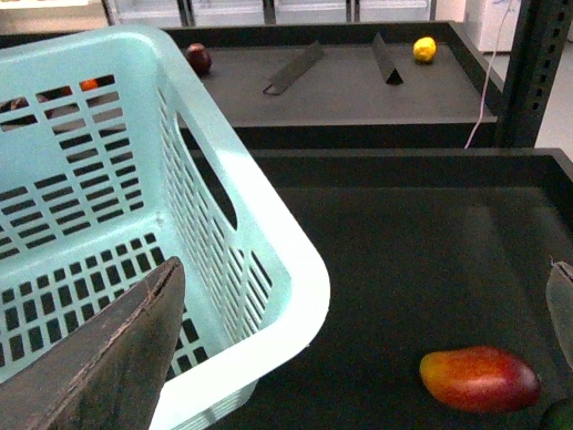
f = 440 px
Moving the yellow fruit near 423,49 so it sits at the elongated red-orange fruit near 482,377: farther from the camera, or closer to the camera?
Closer.

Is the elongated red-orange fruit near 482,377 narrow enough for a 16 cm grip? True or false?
True.

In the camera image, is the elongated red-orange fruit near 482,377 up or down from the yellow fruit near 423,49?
Down.

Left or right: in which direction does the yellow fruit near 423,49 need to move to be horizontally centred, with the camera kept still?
Left.

